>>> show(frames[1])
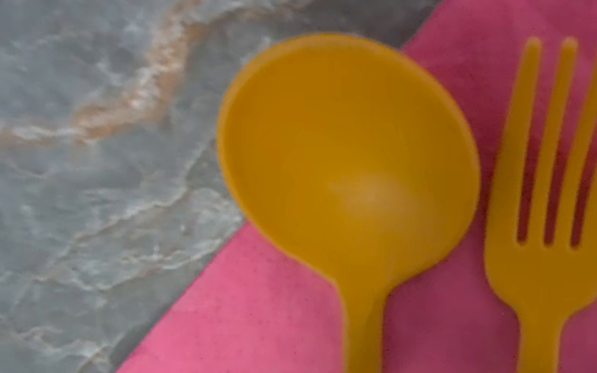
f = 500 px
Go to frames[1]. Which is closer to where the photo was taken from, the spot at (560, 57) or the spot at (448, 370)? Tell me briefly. The spot at (560, 57) is the nearer one.
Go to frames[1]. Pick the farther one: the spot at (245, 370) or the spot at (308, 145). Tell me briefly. The more distant is the spot at (245, 370).
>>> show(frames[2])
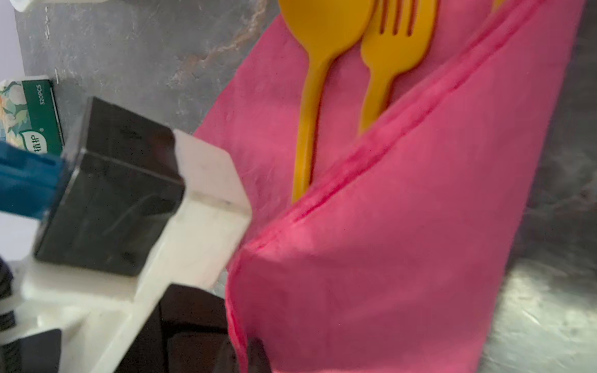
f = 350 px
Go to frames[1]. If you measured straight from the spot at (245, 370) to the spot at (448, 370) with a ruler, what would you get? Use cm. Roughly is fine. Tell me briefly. It comes to 4 cm.
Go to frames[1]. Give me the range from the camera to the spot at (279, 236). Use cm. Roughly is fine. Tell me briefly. I'd estimate 9 cm.
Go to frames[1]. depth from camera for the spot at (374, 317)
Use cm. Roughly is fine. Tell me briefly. The camera is 9 cm from the spot at (374, 317).
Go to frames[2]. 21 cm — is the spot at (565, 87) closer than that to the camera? yes
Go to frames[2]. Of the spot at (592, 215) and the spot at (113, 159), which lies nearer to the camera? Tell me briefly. Should be the spot at (113, 159).
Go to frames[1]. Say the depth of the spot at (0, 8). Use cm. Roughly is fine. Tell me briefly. Approximately 11 cm.
